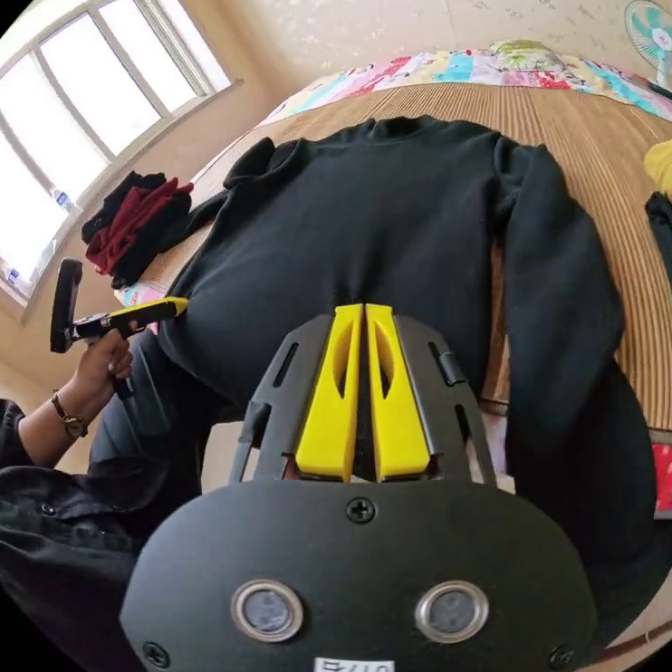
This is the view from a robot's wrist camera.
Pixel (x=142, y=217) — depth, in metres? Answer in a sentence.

Pixel (x=142, y=217) lies at roughly 0.715 metres from the camera.

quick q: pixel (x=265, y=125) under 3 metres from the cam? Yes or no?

Yes.

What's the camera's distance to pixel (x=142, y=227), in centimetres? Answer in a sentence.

Seen from the camera, pixel (x=142, y=227) lies at a depth of 72.3 centimetres.

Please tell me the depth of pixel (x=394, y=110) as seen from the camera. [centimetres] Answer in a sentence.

Along the camera's viewing axis, pixel (x=394, y=110) is 57.6 centimetres out.

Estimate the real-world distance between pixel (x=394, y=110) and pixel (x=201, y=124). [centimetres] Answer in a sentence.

Taking depth into account, pixel (x=394, y=110) and pixel (x=201, y=124) are 175.7 centimetres apart.

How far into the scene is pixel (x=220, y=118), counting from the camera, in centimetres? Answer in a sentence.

The distance from the camera to pixel (x=220, y=118) is 146.5 centimetres.

